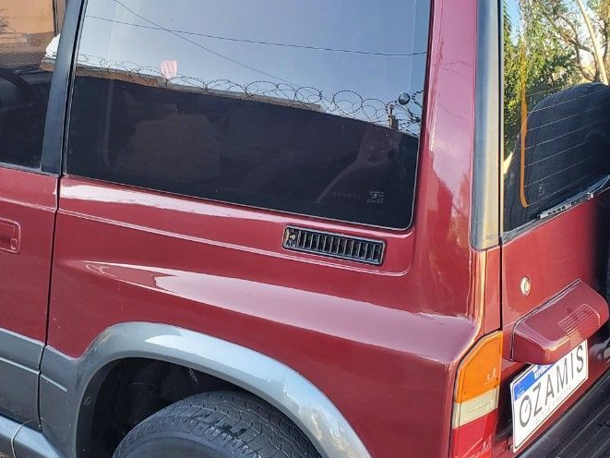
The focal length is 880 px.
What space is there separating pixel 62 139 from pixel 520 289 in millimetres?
1215

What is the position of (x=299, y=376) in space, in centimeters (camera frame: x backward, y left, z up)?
(-186, 1, -32)

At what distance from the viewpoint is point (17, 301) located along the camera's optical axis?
238 cm

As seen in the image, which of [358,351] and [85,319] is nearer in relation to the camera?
[358,351]

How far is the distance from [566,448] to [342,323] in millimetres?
681

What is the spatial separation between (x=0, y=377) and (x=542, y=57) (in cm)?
169

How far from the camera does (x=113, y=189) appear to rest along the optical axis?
2.18 m

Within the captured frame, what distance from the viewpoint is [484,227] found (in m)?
1.74

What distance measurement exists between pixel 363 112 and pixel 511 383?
25.5 inches

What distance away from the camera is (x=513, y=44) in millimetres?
1852

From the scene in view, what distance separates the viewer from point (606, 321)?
2.21 meters

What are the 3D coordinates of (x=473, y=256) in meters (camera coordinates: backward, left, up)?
(-1.73, -0.32, -0.05)

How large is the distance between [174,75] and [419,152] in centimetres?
67

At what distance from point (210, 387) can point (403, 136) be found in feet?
2.87

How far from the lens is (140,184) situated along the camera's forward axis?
2147 millimetres

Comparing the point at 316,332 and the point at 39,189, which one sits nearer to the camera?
the point at 316,332

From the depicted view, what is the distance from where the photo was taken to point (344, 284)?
5.96 feet

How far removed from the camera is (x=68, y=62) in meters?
2.29

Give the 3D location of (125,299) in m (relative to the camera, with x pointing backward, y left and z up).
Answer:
(-2.13, 0.44, -0.17)

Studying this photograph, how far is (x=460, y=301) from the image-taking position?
5.66ft

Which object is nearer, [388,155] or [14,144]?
[388,155]
